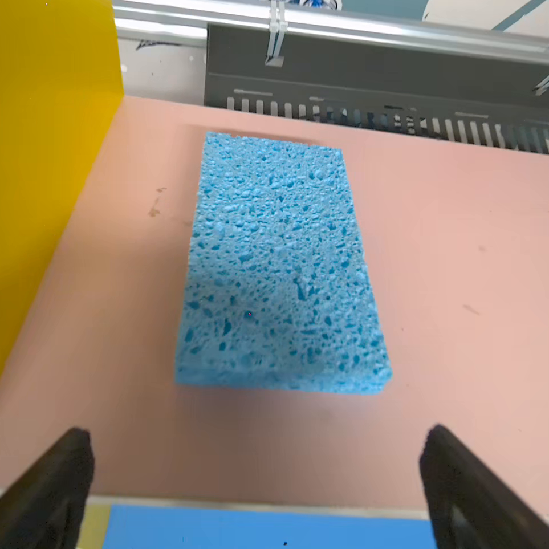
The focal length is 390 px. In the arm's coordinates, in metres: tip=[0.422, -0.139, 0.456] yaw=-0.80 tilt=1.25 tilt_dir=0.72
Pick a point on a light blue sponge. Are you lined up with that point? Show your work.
Light blue sponge: pixel (280, 269)
Spot straight below the gripper: (237, 480)
Gap right in the image ≈ 0.013 m
Gap up in the image ≈ 0.065 m
Image right, in the arm's axes = (cos(yaw), sin(yaw)) = (cos(-0.80), sin(-0.80)) = (0.697, -0.717)
Image up, in the arm's axes = (-sin(yaw), cos(yaw)) = (0.717, 0.697)
Move = gap right * image right + gap up * image up = 0.013 * (0.697, -0.717) + 0.065 * (0.717, 0.697) = (0.056, 0.036) m
New position = tip + move = (0.422, -0.139) + (0.056, 0.036) = (0.478, -0.103) m
Length of the move = sqrt(0.056^2 + 0.036^2) = 0.067 m
Lined up (within 0.02 m)? 0.067 >= 0.02, so no
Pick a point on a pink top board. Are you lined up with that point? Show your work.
Pink top board: pixel (539, 275)
Spot straight below the gripper: (237, 480)
Gap right in the image ≈ 0.151 m
Gap up in the image ≈ 0.088 m
Image right, in the arm's axes = (cos(yaw), sin(yaw)) = (cos(-0.80), sin(-0.80)) = (0.697, -0.717)
Image up, in the arm's axes = (-sin(yaw), cos(yaw)) = (0.717, 0.697)
Move = gap right * image right + gap up * image up = 0.151 * (0.697, -0.717) + 0.088 * (0.717, 0.697) = (0.168, -0.047) m
New position = tip + move = (0.422, -0.139) + (0.168, -0.047) = (0.590, -0.186) m
Length of the move = sqrt(0.168^2 + (-0.047)^2) = 0.174 m
Lined up (within 0.02 m)? 0.174 >= 0.02, so no
